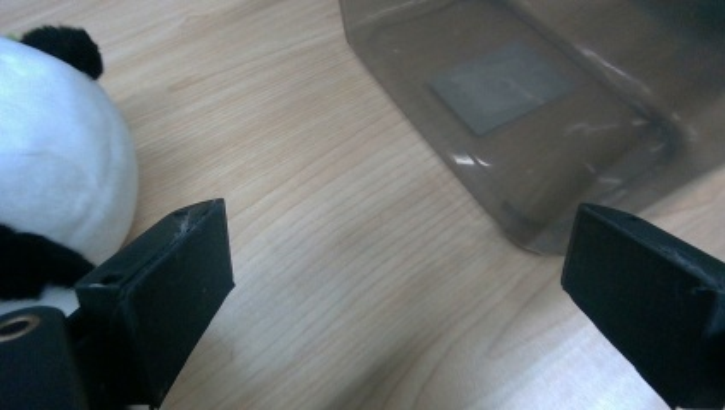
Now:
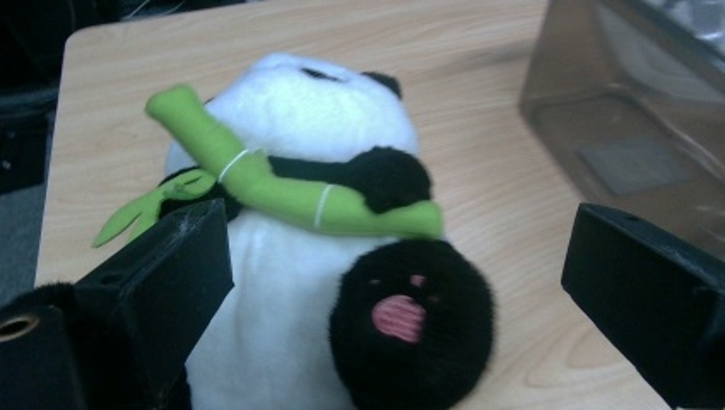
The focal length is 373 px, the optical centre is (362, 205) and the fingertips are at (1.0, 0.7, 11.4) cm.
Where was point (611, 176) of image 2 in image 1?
[470, 110]
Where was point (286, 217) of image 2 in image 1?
out of view
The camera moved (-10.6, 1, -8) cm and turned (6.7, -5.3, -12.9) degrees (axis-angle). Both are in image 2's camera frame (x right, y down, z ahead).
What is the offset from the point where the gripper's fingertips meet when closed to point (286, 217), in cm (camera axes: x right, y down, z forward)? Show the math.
Same point in image 1: out of view, so can't triangulate
Depth ≈ 14.2 cm
Right of the camera = (x - centre x) · depth / focal length = (286 - 362) · 14.2 / 373 = -2.9 cm
Down from the camera = (y - centre y) · depth / focal length = (217 - 205) · 14.2 / 373 = 0.5 cm
Offset = (right, down, depth) - fingertips = (-2.9, 0.5, 14.2) - (1.0, 0.7, 11.4) = (-3.9, -0.2, 2.8) cm
Between the fingers? no
